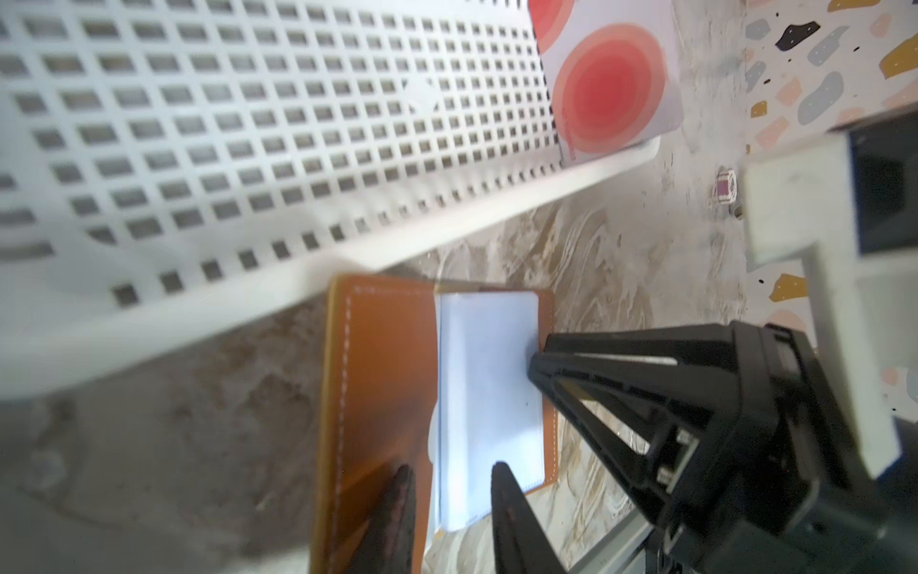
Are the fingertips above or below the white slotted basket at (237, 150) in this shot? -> below
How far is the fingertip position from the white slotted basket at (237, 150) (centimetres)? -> 11.3 cm
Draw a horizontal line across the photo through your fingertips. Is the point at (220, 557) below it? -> yes
